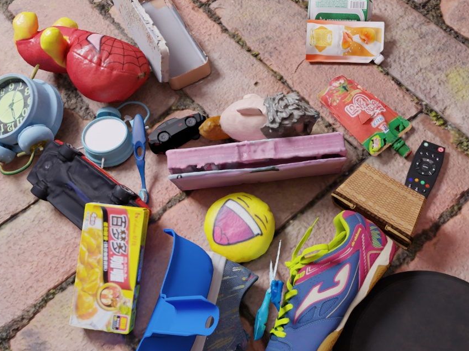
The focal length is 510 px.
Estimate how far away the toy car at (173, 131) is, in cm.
74.2
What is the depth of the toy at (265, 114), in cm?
70.5
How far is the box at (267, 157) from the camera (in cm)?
67.9
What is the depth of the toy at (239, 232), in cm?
66.6
